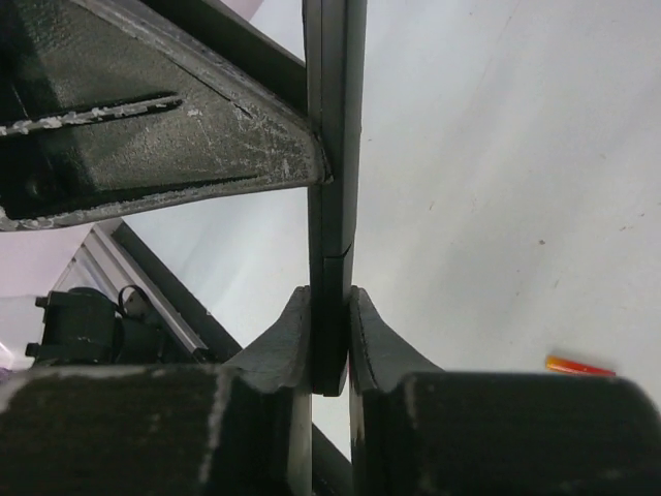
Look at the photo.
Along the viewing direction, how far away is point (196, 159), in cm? Roughly 9.6 cm.
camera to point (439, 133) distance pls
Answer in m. 0.417 m or so.
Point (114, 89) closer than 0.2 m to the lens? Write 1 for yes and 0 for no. 1
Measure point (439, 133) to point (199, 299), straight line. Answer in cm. Looks like 34.9 cm.
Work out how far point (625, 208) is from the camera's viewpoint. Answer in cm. 31.0 cm from the camera.
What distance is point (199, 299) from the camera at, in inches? About 20.3 in.
